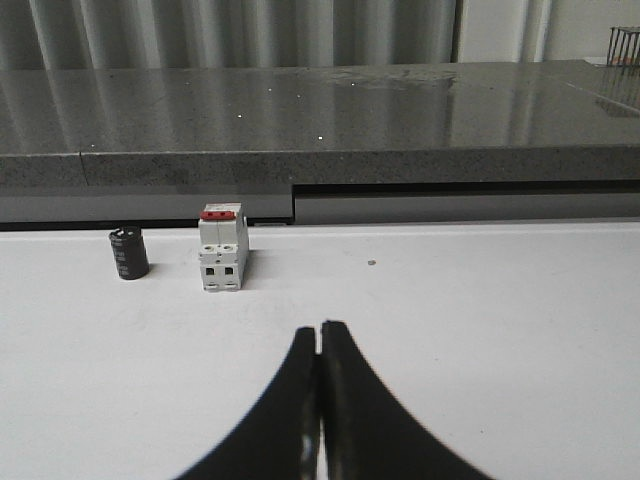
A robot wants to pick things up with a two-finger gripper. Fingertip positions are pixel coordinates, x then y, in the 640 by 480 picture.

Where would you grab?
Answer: [[103, 264], [157, 253]]

